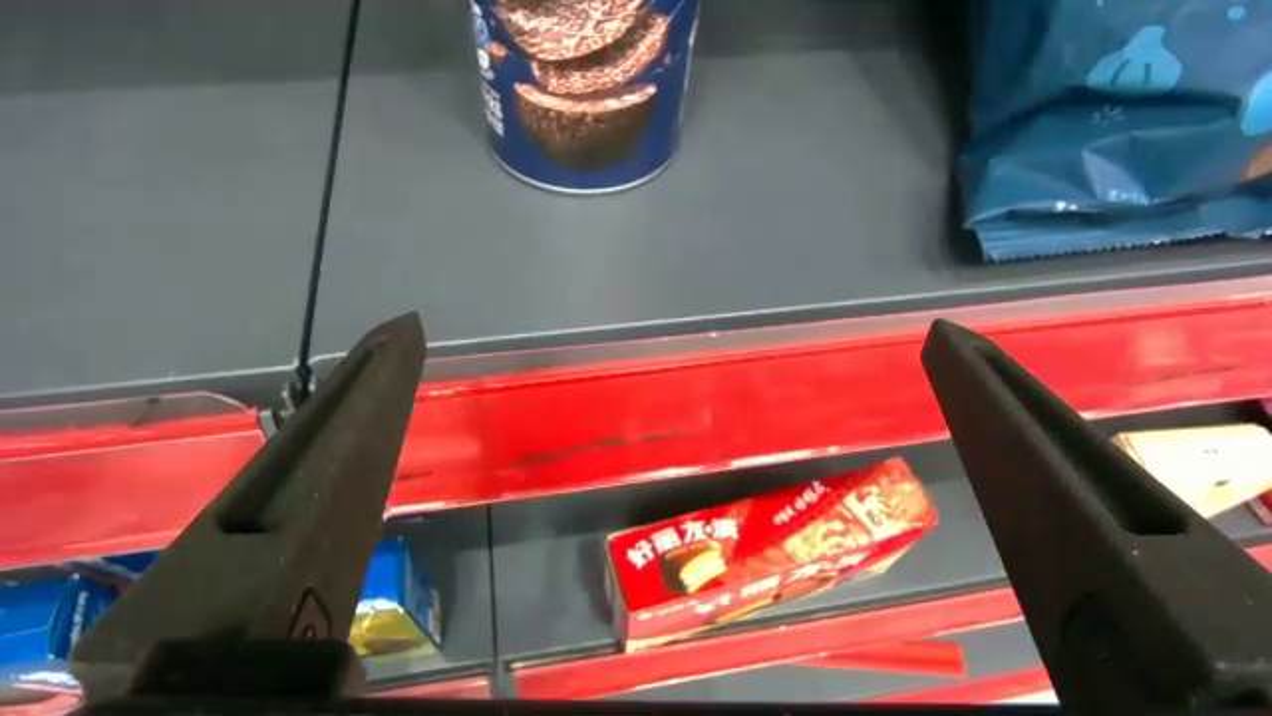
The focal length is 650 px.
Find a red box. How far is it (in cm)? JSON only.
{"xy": [776, 559], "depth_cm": 45.3}
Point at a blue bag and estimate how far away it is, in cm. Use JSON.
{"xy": [1115, 120], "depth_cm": 17.9}
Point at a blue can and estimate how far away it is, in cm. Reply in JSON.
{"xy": [583, 90], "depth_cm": 19.0}
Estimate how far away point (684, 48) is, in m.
0.191
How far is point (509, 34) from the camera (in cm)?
18.1
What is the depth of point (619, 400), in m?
0.181
